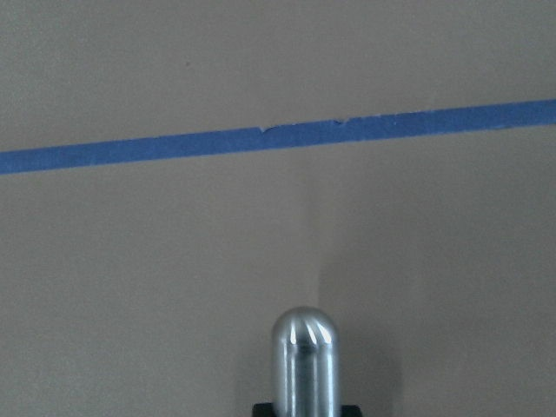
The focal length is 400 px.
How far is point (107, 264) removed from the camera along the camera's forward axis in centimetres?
17.8

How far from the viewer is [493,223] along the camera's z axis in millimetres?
164

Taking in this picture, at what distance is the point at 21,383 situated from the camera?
0.604 ft

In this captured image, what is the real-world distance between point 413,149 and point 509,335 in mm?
86

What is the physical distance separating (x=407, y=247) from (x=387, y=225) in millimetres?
12

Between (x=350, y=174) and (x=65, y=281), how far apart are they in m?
0.134

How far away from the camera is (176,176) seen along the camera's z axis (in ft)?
0.569

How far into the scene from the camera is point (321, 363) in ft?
0.496

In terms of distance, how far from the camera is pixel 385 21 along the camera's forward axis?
164 mm

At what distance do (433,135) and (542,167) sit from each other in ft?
0.148

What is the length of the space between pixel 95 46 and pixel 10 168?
0.066m

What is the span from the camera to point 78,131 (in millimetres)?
176

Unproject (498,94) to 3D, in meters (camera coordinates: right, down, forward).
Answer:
(0.088, -0.047, 0.161)

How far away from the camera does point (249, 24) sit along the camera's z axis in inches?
6.61

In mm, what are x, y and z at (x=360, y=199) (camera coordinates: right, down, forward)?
(34, -5, 168)

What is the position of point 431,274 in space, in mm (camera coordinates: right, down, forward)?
(63, 26, 167)

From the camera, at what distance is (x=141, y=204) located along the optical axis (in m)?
0.175

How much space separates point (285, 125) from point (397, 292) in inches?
3.29
